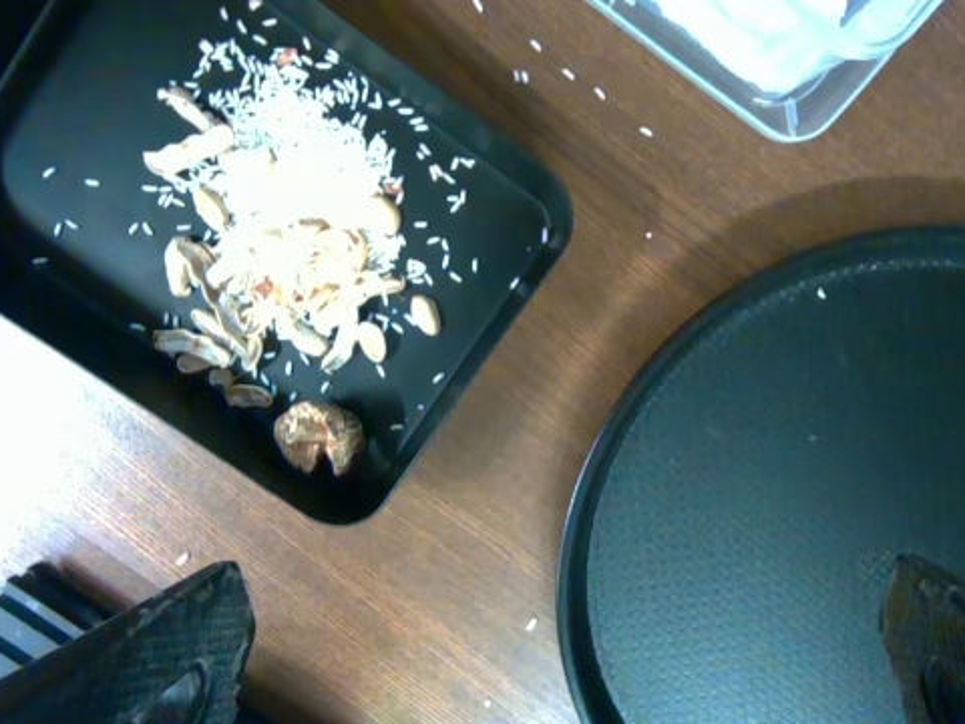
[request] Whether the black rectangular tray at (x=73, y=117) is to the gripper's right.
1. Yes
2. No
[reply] 2
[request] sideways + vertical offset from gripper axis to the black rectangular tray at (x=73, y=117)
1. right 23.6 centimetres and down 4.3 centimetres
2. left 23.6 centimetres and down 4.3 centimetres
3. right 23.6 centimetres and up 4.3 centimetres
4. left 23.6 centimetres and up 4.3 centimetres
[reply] 4
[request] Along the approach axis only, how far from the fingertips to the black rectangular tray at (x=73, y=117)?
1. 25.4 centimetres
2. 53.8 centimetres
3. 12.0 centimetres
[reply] 1
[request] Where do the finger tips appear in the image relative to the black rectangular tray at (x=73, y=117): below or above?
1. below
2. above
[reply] 1
